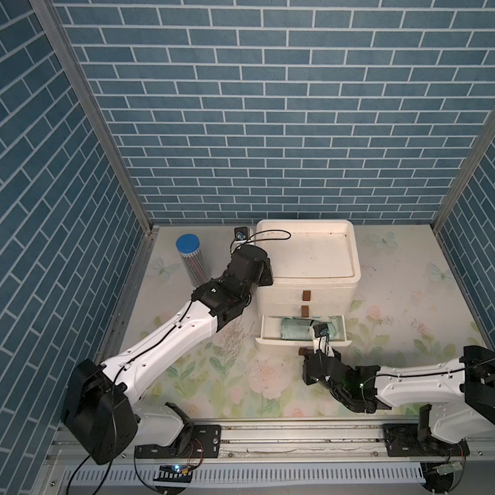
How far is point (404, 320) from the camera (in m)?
0.979
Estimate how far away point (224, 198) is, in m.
1.176
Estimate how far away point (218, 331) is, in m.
0.567
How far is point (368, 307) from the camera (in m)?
1.005
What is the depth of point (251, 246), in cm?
62.5
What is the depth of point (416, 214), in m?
1.243
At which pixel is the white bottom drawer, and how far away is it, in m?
(272, 329), 0.942 m
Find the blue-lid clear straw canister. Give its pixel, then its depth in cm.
(188, 244), 90.3 cm
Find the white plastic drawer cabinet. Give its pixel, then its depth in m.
(315, 262), 0.814 m
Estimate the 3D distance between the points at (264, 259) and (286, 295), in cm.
22.1
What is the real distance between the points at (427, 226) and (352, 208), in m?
0.330
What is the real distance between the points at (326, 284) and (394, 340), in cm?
34.8
